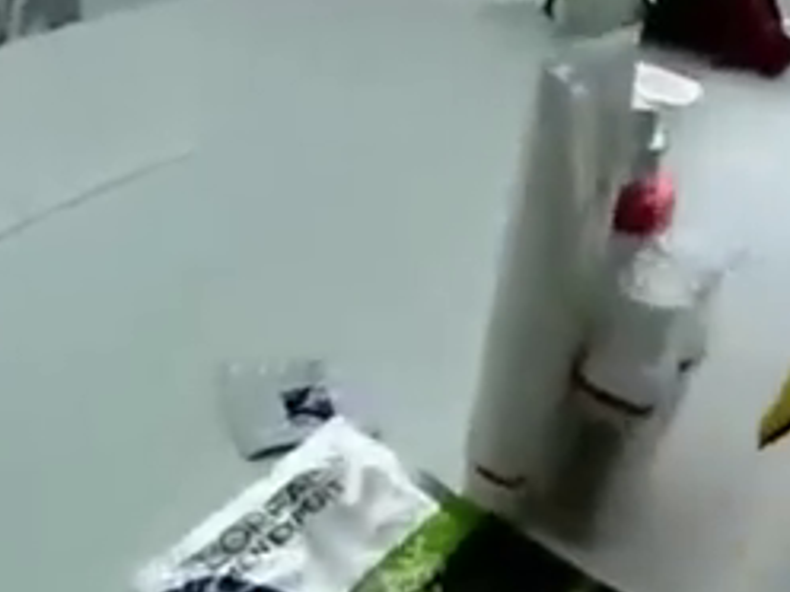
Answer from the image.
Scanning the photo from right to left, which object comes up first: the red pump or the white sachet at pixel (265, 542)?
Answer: the red pump
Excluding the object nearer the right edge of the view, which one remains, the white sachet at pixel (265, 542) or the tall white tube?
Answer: the white sachet
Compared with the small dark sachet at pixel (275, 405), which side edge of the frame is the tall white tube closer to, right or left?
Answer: right
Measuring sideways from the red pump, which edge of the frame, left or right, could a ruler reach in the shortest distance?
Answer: right
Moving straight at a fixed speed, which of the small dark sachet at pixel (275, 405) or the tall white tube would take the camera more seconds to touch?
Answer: the small dark sachet
